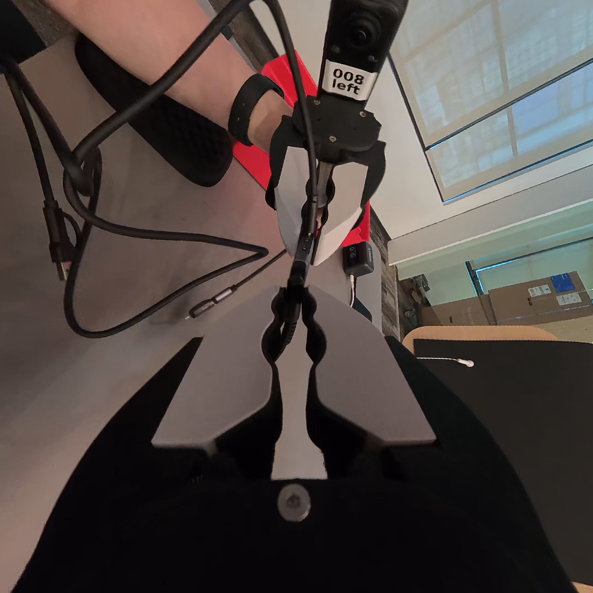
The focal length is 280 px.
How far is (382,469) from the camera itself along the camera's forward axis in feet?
0.199

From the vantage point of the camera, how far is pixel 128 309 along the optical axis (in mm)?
269

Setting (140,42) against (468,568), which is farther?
(140,42)

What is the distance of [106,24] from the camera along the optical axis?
26.2 centimetres

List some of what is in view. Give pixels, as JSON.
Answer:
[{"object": "black usb-c cable", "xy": [295, 278]}]

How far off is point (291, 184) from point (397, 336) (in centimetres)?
320.0

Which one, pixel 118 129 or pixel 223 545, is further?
pixel 118 129

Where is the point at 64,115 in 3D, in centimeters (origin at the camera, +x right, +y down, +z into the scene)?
(-21.6, -16.7, 27.1)

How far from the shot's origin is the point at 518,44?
218.9 cm

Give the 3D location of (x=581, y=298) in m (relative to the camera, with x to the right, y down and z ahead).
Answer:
(2.551, 0.028, 2.526)

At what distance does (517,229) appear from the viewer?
3.099 m

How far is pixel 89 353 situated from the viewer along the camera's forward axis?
0.770 feet

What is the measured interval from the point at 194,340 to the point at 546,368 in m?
0.527

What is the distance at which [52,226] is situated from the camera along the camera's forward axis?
0.217 meters

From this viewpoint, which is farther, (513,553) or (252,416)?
(252,416)

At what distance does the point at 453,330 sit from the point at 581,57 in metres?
3.154

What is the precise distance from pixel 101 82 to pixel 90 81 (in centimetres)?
1.2

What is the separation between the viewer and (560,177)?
281.1cm
